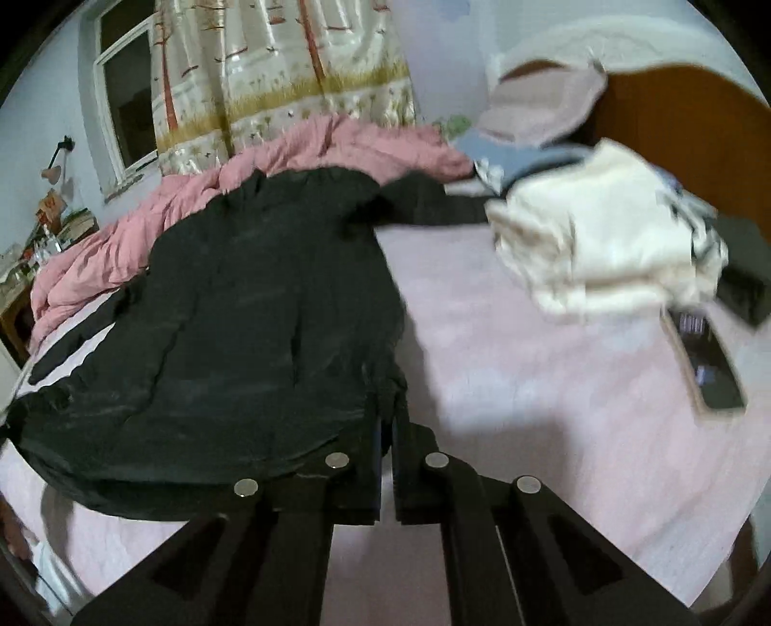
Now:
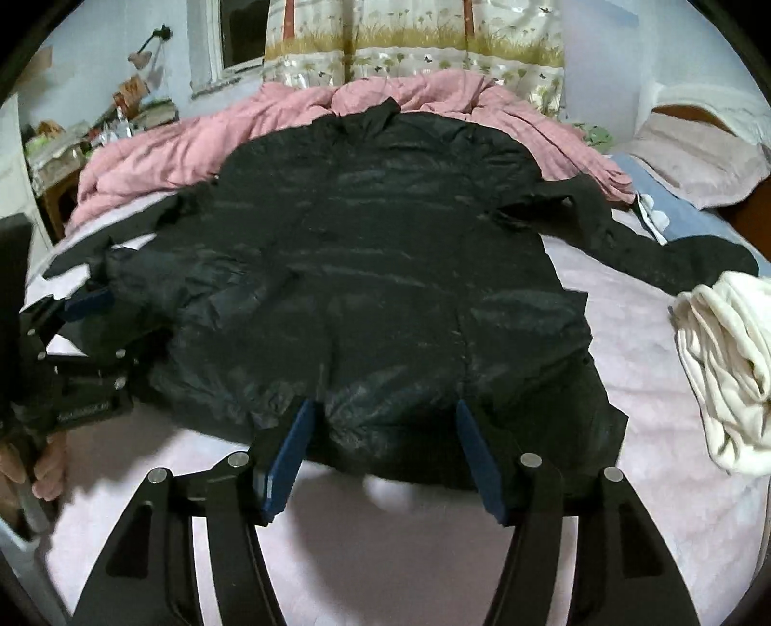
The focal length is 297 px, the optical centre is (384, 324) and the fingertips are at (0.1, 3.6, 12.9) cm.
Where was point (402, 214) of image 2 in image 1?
[275, 255]
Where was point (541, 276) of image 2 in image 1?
[372, 262]
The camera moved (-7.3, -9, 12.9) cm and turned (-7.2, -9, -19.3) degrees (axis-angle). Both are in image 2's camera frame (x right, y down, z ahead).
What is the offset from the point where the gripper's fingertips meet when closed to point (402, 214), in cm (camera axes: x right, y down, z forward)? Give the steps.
In image 1: (275, 255)
Lens distortion: too large to triangulate
Depth ≈ 31.0 cm
Right of the camera ≈ 2.0 cm
Down from the camera ≈ -12.1 cm
Offset = (right, down, depth) - fingertips = (2.0, -12.1, 31.0) - (0.1, 3.6, 12.9) = (1.9, -15.7, 18.1) cm
Would the fingertips close on that exact spot? no
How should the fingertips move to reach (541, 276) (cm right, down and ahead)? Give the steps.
In image 1: (372, 262)
Lens distortion: too large to triangulate
Depth ≈ 23.3 cm
Right of the camera ≈ 13.9 cm
Down from the camera ≈ -4.3 cm
Offset = (right, down, depth) - fingertips = (13.9, -4.3, 23.3) - (0.1, 3.6, 12.9) = (13.8, -7.9, 10.4) cm
Would the fingertips close on that exact spot? no
